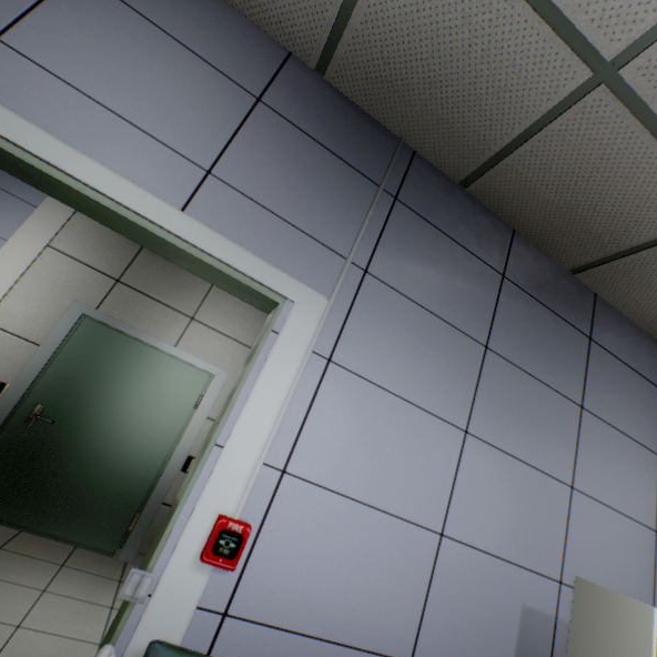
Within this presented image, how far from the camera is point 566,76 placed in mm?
1484

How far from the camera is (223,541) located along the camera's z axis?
120cm

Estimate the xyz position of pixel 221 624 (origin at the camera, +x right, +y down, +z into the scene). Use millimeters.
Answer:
(-363, 1004, 1188)

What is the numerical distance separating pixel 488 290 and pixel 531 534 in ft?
4.30

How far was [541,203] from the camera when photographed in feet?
6.66

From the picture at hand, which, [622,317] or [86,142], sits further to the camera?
[622,317]

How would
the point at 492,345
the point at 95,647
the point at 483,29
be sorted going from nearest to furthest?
1. the point at 483,29
2. the point at 492,345
3. the point at 95,647

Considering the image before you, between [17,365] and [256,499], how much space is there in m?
3.77

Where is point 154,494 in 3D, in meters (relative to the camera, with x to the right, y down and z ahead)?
(-1.90, 1.82, 3.88)

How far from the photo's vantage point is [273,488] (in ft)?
4.42

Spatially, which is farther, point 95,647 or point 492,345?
point 95,647

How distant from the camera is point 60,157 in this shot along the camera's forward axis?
130cm

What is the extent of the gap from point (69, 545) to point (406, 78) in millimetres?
4790

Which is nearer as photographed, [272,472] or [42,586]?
[272,472]

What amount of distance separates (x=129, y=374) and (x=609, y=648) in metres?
4.35

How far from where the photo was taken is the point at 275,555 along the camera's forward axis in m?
1.30

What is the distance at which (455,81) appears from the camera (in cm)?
166

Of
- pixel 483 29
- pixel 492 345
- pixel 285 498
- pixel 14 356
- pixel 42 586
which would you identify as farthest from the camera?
pixel 14 356

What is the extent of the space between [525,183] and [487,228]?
0.30 m

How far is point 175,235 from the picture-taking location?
1413 mm

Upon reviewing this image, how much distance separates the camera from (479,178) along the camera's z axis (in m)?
2.04

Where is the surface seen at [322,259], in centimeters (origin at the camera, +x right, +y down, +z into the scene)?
(-3, -32, 165)

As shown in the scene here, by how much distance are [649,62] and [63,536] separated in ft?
17.6
